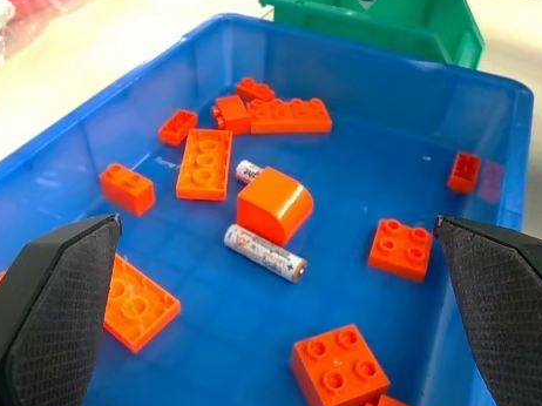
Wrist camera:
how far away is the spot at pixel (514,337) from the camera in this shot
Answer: around 76 millimeters
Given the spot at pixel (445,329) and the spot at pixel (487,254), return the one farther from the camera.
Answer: the spot at pixel (445,329)
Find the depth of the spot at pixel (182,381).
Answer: around 195 millimeters
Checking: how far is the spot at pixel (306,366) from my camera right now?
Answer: around 189 millimeters
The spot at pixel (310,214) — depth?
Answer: around 275 millimeters
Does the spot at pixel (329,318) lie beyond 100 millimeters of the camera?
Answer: yes
